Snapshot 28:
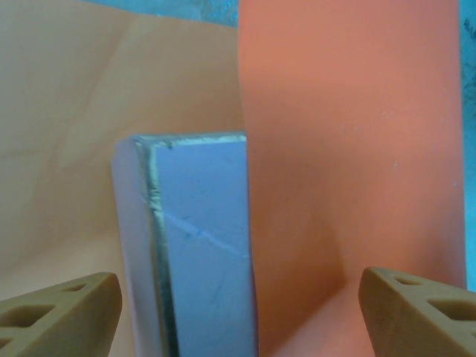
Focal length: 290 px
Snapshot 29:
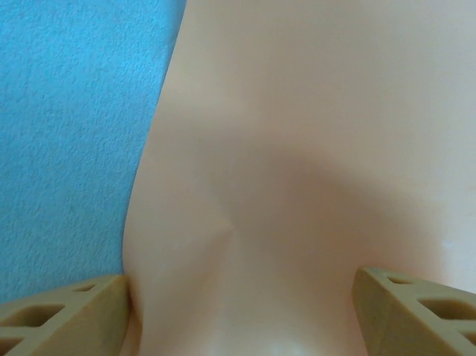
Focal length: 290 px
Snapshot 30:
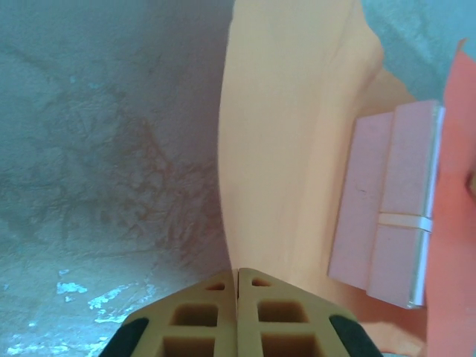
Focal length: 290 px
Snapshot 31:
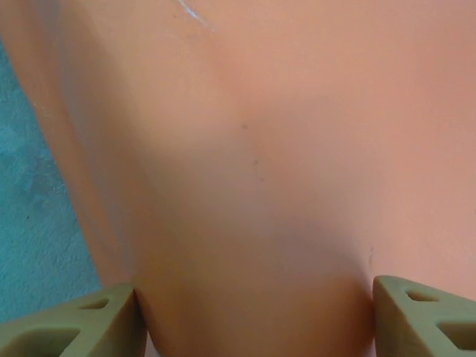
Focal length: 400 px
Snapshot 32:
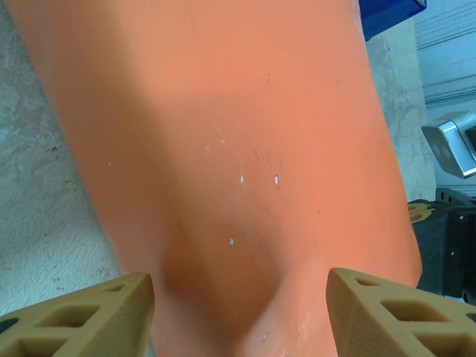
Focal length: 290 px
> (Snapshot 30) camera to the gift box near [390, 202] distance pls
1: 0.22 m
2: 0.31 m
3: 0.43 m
1
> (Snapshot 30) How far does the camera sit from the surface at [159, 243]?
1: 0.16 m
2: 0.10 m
1
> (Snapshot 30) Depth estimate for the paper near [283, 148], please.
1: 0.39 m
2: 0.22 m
2
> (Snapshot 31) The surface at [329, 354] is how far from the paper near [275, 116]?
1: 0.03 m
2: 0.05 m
2
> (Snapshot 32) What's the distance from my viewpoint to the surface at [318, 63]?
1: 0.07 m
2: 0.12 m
2
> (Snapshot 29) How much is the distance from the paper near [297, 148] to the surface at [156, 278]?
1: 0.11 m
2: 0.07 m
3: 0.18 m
2
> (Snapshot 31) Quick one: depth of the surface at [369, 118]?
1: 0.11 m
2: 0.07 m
1
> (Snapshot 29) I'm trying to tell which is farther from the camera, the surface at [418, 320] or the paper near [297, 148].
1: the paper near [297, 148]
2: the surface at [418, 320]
1
